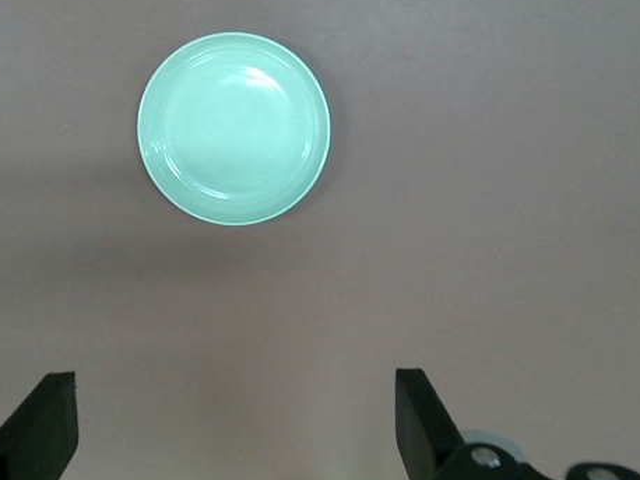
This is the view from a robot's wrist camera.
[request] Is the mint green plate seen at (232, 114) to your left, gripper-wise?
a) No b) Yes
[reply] b) Yes
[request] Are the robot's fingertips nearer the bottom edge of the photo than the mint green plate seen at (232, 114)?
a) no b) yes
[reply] b) yes
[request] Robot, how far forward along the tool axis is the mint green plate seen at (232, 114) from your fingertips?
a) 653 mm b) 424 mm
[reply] b) 424 mm
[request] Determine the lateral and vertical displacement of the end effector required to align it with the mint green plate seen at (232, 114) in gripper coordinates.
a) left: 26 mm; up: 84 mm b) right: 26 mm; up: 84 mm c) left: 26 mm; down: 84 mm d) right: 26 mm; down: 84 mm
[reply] a) left: 26 mm; up: 84 mm
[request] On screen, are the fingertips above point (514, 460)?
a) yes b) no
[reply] a) yes
